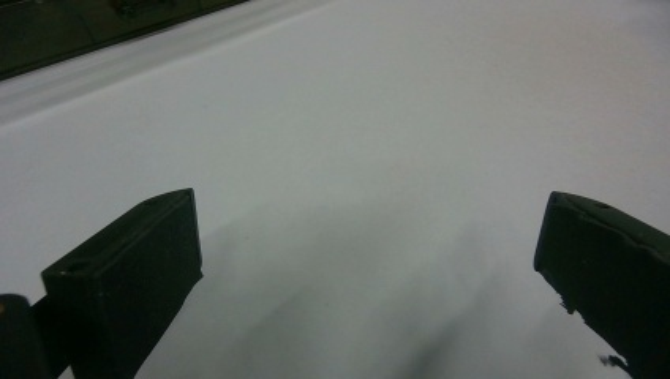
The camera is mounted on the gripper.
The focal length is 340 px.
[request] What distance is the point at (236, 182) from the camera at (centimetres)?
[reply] 15.4 centimetres
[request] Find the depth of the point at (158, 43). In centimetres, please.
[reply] 21.8 centimetres
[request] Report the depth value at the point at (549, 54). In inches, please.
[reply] 9.1 inches
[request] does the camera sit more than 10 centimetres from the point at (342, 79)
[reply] Yes
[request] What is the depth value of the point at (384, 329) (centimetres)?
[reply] 12.0 centimetres
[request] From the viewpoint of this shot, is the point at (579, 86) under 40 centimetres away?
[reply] Yes
